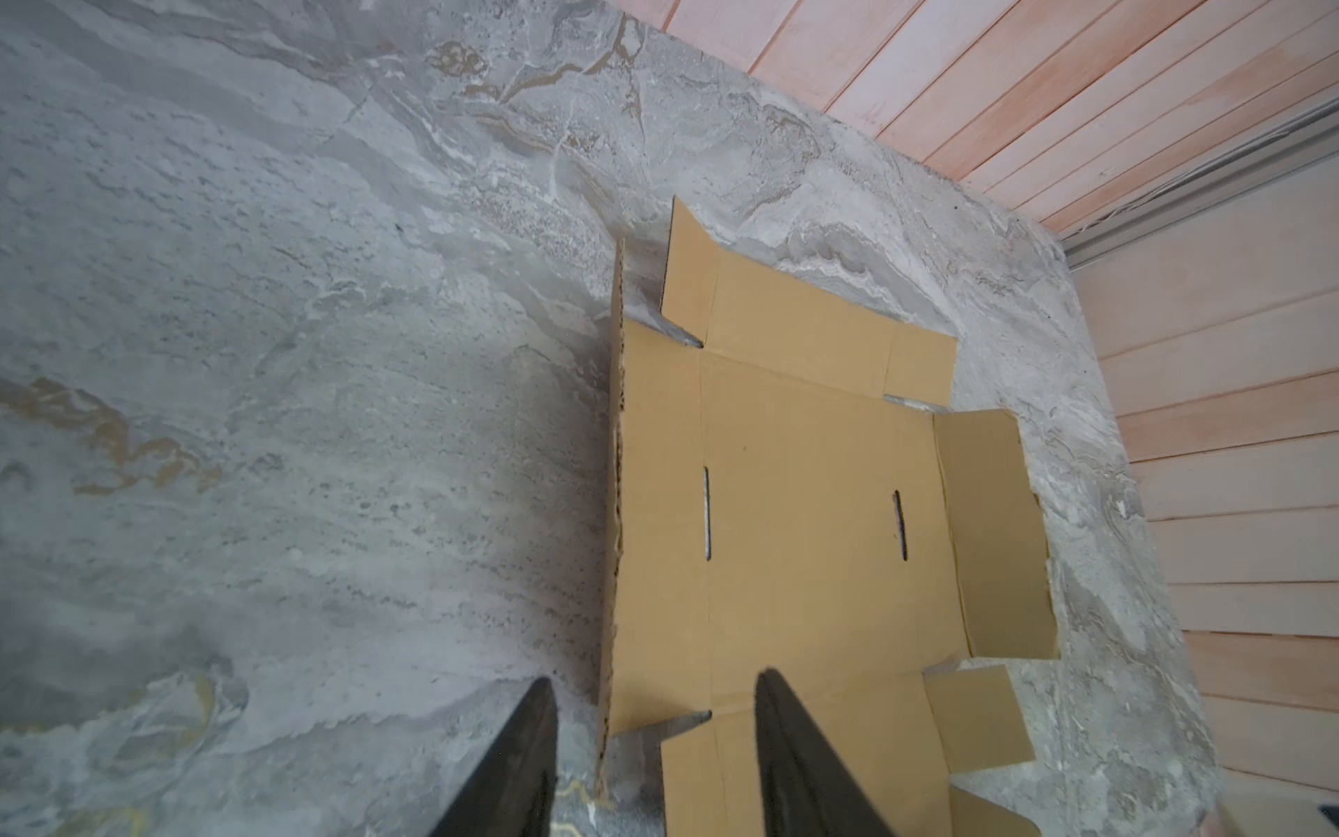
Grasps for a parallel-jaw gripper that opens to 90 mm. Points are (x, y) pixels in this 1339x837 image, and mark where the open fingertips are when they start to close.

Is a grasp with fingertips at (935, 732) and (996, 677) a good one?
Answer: No

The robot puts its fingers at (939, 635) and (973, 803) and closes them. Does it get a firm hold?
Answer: No

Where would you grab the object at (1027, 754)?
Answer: [[955, 642], [984, 773]]

